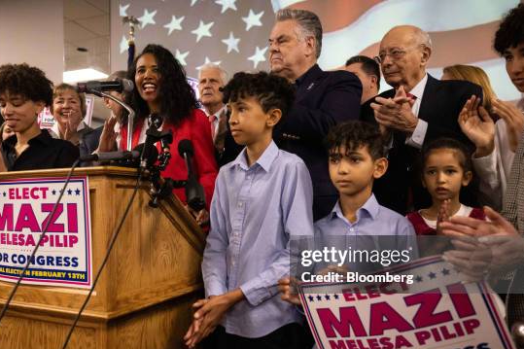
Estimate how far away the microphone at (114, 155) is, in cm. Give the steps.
Opposite edges: (81, 162), (157, 149)
Physical size across the view ~ 20.4 cm
Size in pixels = sqrt((157 - 81)**2 + (162 - 149)**2) = 77 px
Focal length ~ 440 px
Distance = focal length * physical size / size in pixels = 440 * 20.4 / 77 = 116.6 cm
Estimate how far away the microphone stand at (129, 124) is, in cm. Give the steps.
Opposite edges: (109, 92), (109, 151)
Physical size across the view ~ 17.9 cm
Size in pixels = 151 - 92 = 59 px
Distance = focal length * physical size / size in pixels = 440 * 17.9 / 59 = 133.5 cm
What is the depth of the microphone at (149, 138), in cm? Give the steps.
Opposite edges: (153, 114), (146, 169)
Physical size across the view ~ 15.3 cm
Size in pixels = sqrt((153 - 146)**2 + (169 - 114)**2) = 55 px
Distance = focal length * physical size / size in pixels = 440 * 15.3 / 55 = 122.4 cm
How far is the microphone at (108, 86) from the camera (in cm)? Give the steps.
Opposite edges: (76, 86), (133, 85)
Physical size across the view ~ 17.1 cm
Size in pixels = sqrt((133 - 76)**2 + (86 - 85)**2) = 57 px
Distance = focal length * physical size / size in pixels = 440 * 17.1 / 57 = 132.0 cm
